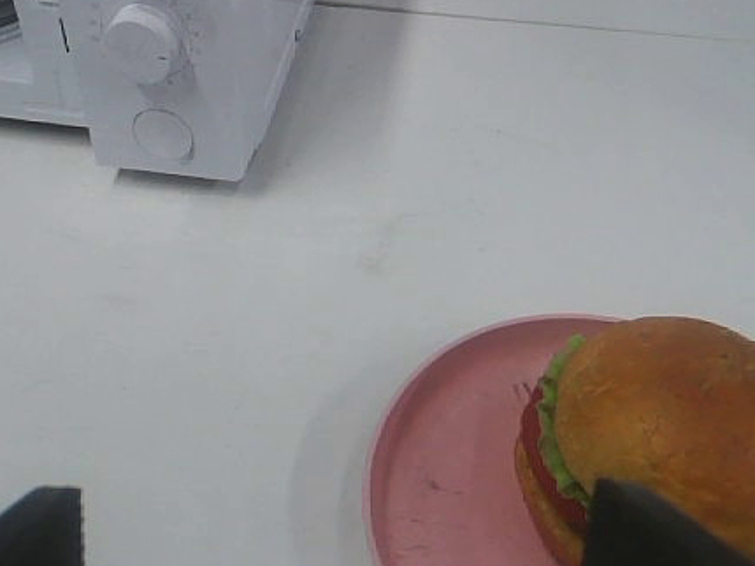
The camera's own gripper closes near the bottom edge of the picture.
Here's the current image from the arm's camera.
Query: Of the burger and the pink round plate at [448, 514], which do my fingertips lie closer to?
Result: the burger
